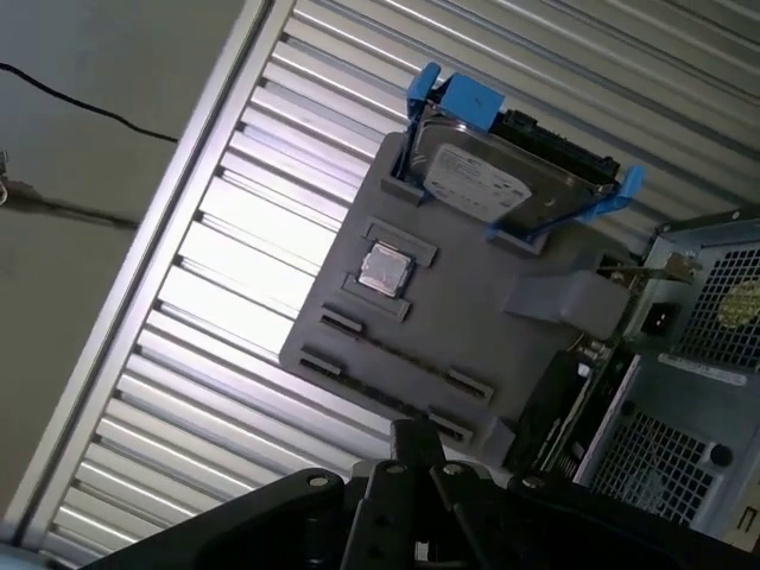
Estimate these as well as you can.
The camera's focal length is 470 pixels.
width of the processor chip at [386, 267]	36 mm
